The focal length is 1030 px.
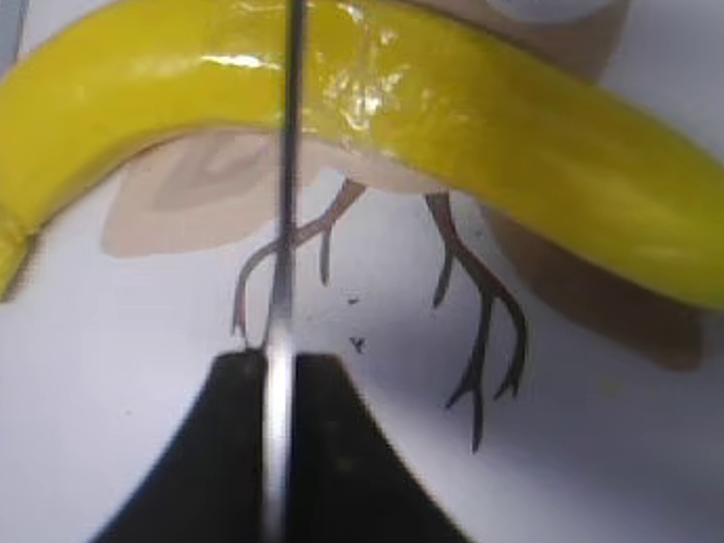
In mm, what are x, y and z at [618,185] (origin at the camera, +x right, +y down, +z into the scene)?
(50, -17, 207)

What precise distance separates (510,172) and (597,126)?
20 millimetres

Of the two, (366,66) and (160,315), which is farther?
(160,315)

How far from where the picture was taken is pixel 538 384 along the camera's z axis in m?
0.236

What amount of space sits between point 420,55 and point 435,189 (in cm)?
3.6

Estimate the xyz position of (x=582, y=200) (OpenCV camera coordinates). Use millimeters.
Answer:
(43, -14, 207)

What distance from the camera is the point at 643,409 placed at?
0.235m

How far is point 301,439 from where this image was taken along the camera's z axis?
9.9cm

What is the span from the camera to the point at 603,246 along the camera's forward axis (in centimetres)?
20.6

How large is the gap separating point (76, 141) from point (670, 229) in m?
0.120

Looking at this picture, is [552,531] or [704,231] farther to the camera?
[552,531]

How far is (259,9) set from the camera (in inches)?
8.54

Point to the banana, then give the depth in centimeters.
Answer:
(462, 124), 20.9 centimeters

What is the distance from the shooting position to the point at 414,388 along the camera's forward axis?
239mm

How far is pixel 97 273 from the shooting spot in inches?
9.73

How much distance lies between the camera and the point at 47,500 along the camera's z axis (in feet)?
0.828

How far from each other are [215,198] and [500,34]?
76mm
